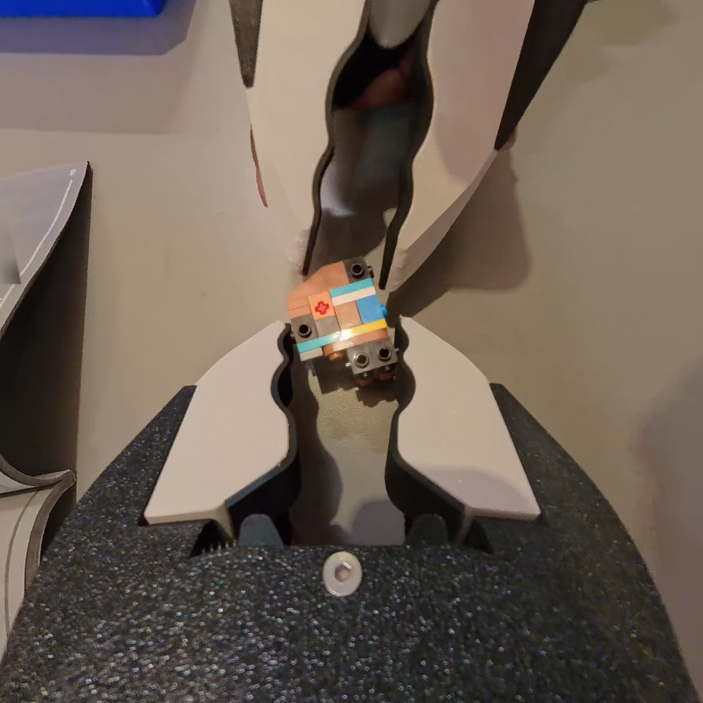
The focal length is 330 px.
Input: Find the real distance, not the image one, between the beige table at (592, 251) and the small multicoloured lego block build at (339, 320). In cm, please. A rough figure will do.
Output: about 12 cm
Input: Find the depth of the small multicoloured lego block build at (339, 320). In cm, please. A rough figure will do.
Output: about 12 cm
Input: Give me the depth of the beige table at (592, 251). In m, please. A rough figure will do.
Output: about 0.15 m
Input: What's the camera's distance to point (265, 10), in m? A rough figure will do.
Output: about 0.09 m
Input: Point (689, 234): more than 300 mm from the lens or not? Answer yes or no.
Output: no
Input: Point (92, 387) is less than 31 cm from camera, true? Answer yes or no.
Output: yes
